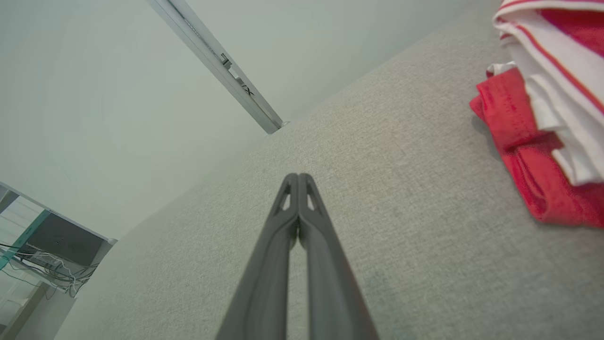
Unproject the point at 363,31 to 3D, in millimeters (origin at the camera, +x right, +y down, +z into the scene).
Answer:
(164, -346, 580)

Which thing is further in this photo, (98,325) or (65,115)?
(65,115)

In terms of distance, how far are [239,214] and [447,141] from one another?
9.24 inches

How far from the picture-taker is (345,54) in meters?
0.611

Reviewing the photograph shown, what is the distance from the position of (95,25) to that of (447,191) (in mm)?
810

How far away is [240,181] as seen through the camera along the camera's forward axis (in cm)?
35.0

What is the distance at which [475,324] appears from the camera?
0.364 ft

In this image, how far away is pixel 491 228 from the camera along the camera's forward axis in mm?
131

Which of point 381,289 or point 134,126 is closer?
point 381,289

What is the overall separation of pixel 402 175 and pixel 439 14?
0.592 m

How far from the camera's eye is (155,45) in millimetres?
581

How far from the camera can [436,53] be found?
0.284m

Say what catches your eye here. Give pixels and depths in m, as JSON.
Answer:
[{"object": "garment", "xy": [528, 175], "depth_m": 0.128}]

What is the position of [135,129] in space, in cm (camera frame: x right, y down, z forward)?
(-51.5, -12.0, 71.5)

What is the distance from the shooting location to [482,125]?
0.176m

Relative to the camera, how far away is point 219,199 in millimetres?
350

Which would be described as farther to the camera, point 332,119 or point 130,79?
point 130,79
